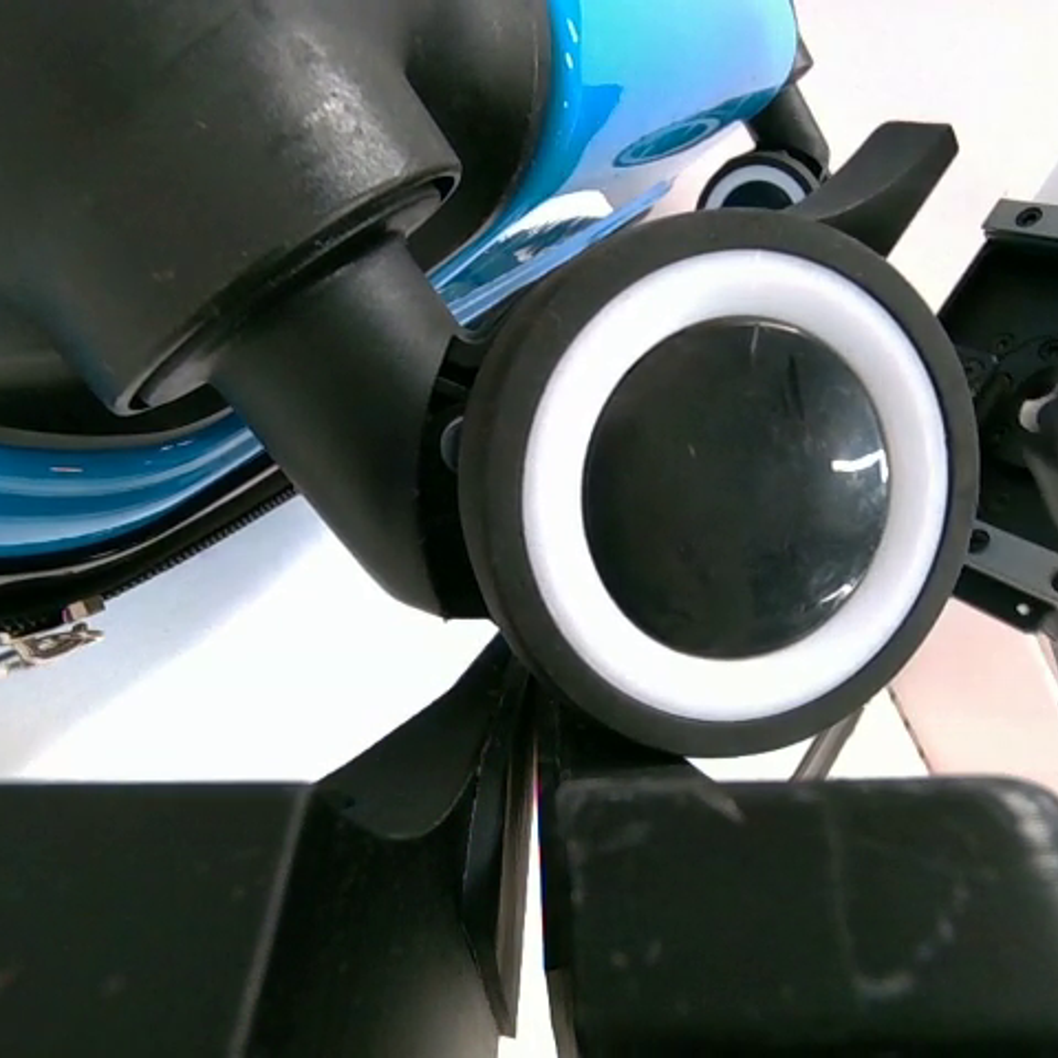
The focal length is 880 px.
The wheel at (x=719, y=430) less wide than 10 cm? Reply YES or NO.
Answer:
YES
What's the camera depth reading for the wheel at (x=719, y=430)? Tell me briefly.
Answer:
Close to 8.7 cm.
